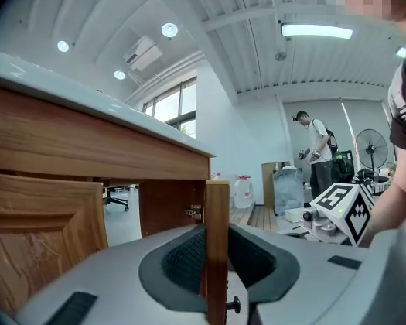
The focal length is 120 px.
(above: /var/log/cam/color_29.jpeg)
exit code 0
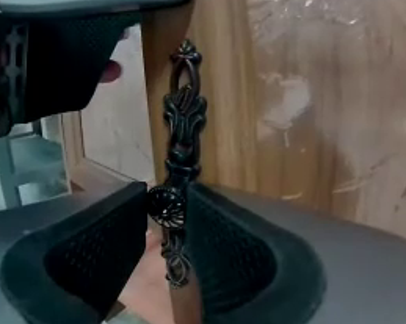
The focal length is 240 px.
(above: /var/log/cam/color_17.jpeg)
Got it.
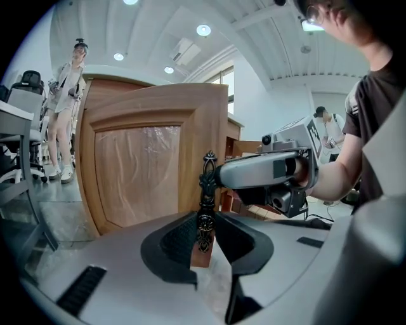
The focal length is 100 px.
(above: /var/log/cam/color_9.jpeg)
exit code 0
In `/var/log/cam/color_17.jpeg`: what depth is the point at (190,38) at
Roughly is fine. Approx. 0.1 metres.
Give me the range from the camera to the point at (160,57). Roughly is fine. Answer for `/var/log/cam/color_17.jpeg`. Approx. 0.1 metres.
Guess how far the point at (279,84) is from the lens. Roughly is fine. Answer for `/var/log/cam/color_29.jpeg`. Approx. 2.2 metres.
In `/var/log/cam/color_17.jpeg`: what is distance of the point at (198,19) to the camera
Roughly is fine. Approx. 0.1 metres.
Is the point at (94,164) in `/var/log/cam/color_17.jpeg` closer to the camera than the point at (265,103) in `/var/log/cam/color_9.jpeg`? Yes.
